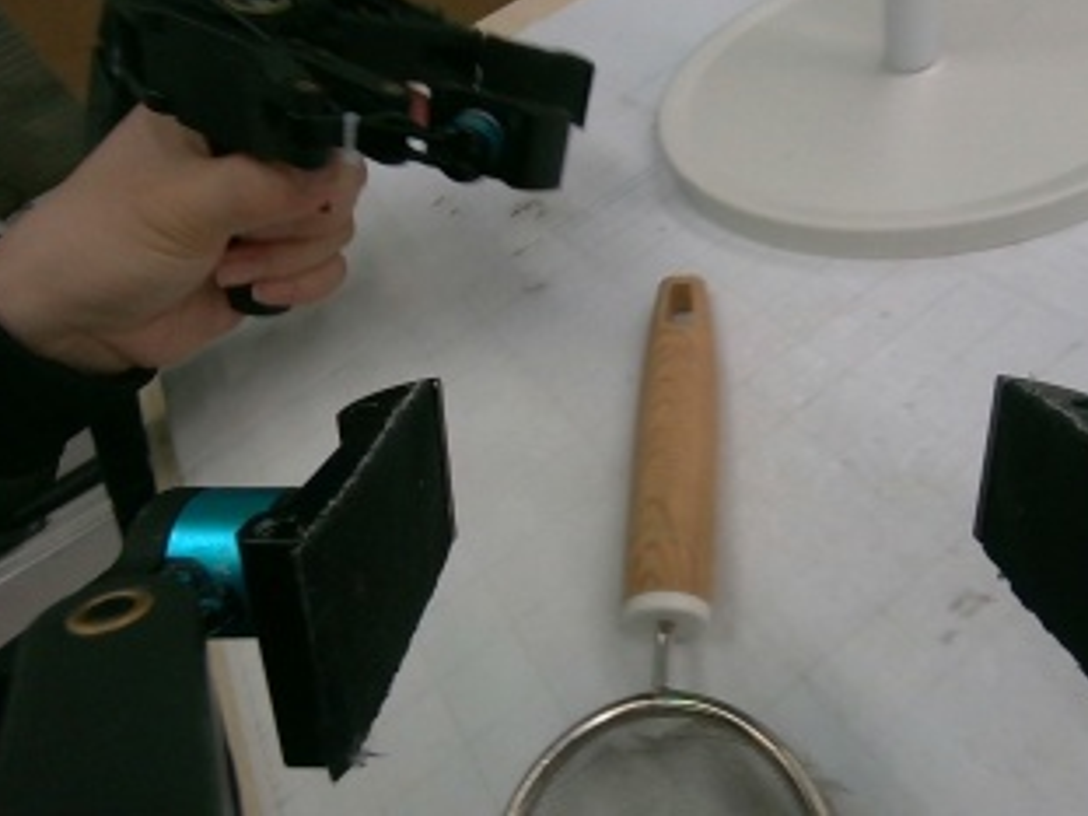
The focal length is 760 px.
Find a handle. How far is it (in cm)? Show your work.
Pixel: (676, 471)
Endpoints: (638, 454), (715, 458)
Span in pixels = sqrt((715 - 638)^2 + (458 - 454)^2) = 77 px
Real span: about 2.1 cm
Depth = focal length * real span / span in pixels = 760 * 2.1 / 77 = 20.7 cm
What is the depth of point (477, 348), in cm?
27.9
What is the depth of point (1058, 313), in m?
0.22
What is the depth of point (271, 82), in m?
0.19
